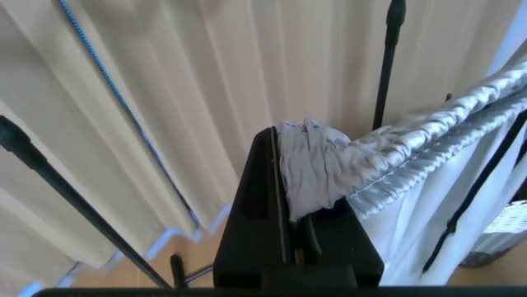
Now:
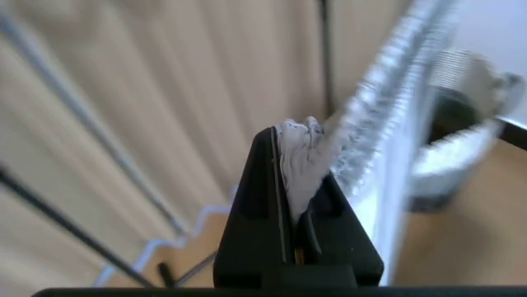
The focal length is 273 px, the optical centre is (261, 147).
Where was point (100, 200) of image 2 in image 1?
[128, 184]
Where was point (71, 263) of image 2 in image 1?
[93, 236]
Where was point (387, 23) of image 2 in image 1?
[456, 49]
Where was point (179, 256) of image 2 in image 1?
[192, 250]
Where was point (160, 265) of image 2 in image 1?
[174, 256]
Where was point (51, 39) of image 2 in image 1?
[107, 28]
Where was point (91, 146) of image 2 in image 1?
[128, 134]
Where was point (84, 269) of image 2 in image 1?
[104, 244]
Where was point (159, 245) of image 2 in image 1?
[175, 235]
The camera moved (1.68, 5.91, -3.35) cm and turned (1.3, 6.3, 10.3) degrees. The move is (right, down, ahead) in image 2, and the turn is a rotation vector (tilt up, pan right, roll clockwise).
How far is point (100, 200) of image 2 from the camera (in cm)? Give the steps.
Match in image 1: (128, 184)
Lens distortion: small
Corrected for the turn = (128, 184) rotated by (-1.3, -6.3, -10.3) degrees = (98, 220)
Disparity in y = 220 - 200 = 20 px
Pixels from centre = 220 - 147 = 73 px
Depth = (focal length · move down - pixels from centre · move ahead) / disparity = (273 · 5.91 - 73 · (-3.35)) / 20 = (1613.43 - (-244.55)) / 20 = 1857.98 / 20 = 92.9 cm
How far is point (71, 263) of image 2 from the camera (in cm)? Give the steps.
Match in image 1: (93, 236)
Lens distortion: small
Corrected for the turn = (93, 236) rotated by (-1.3, -6.3, -10.3) degrees = (68, 284)
Disparity in y = 284 - 263 = 21 px
Pixels from centre = 284 - 147 = 137 px
Depth = (focal length · move down - pixels from centre · move ahead) / disparity = (273 · 5.91 - 137 · (-3.35)) / 21 = (1613.43 - (-458.95)) / 21 = 2072.38 / 21 = 98.7 cm
